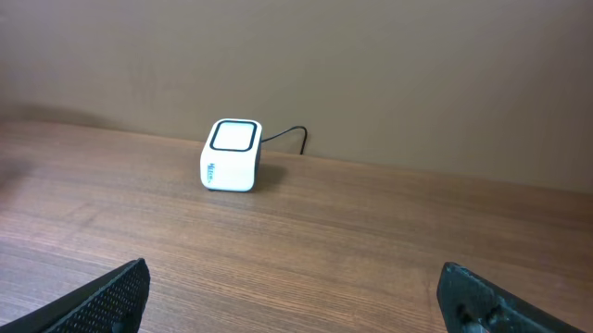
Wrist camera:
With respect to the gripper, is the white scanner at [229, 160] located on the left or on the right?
left
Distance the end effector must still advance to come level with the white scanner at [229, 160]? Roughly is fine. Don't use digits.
fifteen inches
